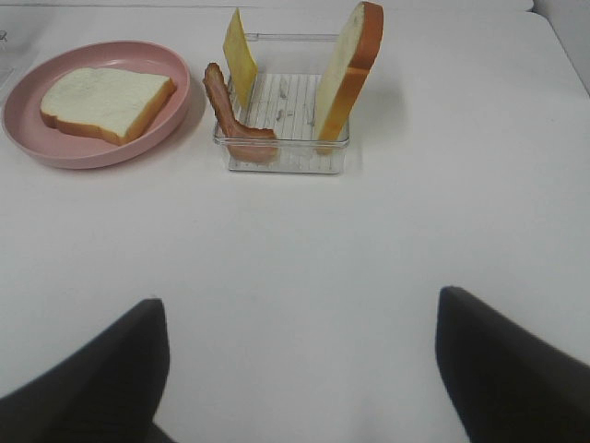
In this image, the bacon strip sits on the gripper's left.
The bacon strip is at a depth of 17.9 inches.
